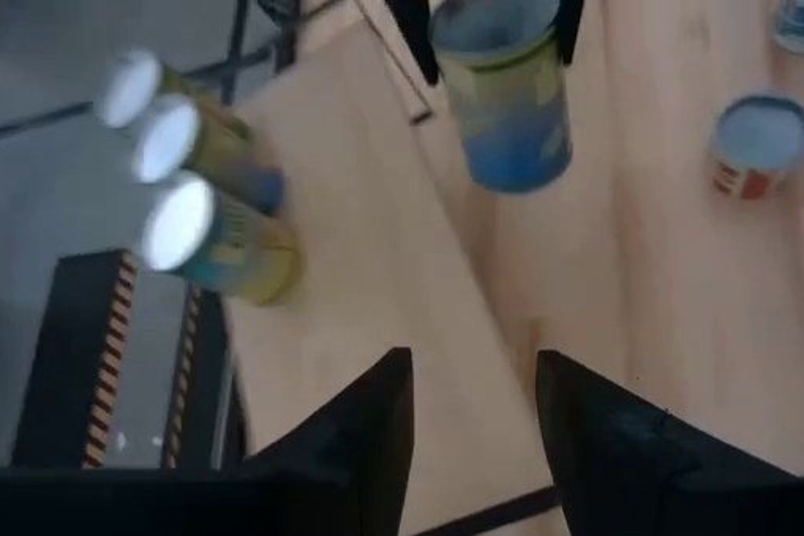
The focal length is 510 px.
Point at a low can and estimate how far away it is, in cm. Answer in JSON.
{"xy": [762, 127], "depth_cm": 38.8}
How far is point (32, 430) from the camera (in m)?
1.91
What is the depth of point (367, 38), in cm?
43.3
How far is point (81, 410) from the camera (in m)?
1.85
